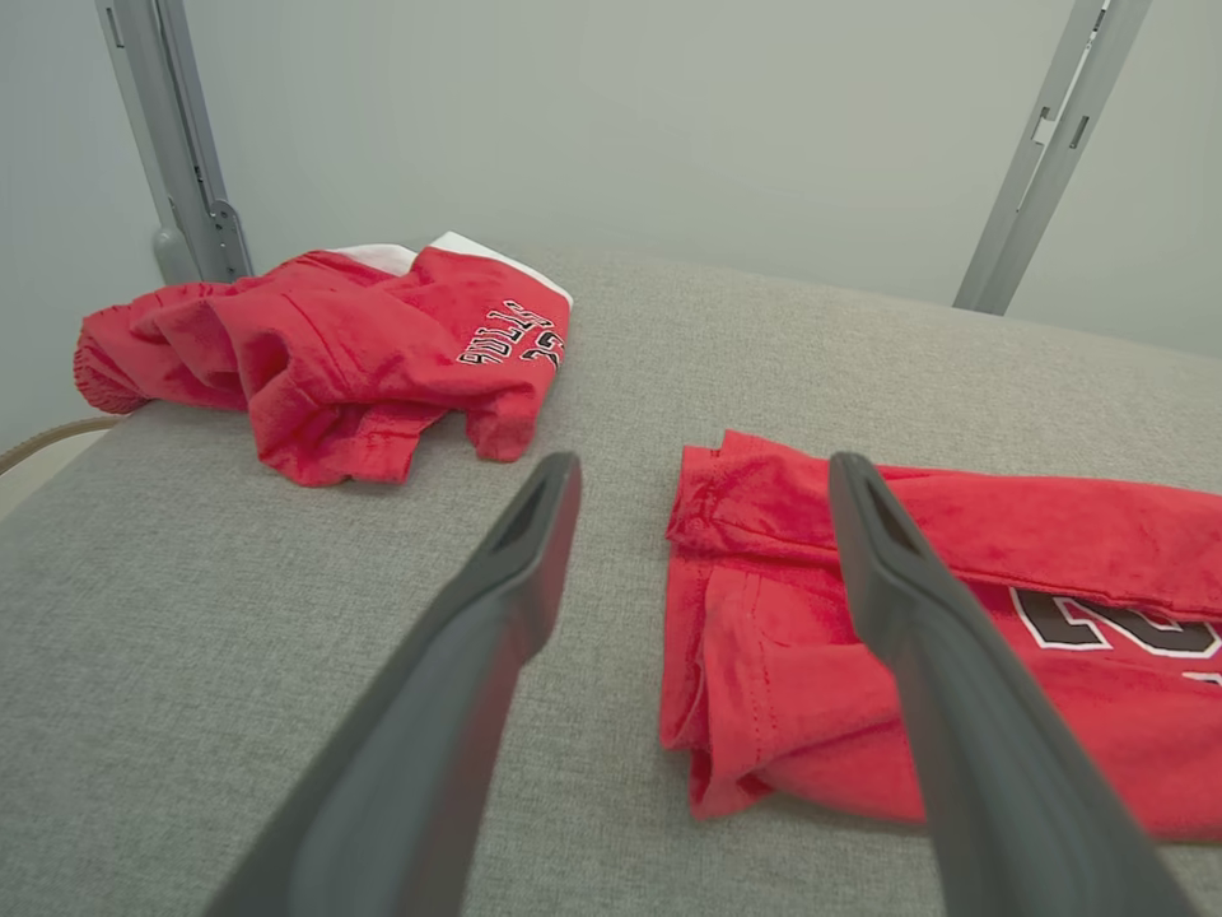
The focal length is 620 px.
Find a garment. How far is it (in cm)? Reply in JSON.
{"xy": [359, 341], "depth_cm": 25.1}
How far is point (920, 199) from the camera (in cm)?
74.7
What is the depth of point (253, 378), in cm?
24.3
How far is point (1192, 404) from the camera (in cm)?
41.1
